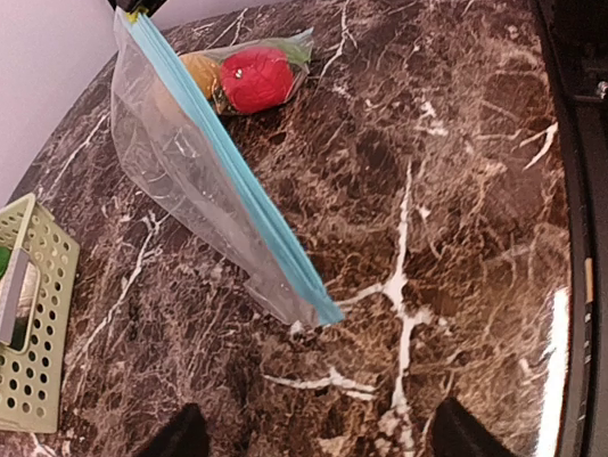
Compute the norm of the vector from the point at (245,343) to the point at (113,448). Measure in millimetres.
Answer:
136mm
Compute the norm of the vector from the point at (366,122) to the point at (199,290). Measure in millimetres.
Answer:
193mm
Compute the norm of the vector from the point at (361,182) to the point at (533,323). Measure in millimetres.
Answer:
158mm
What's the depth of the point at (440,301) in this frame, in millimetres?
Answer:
224mm
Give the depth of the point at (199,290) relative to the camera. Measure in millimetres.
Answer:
286mm
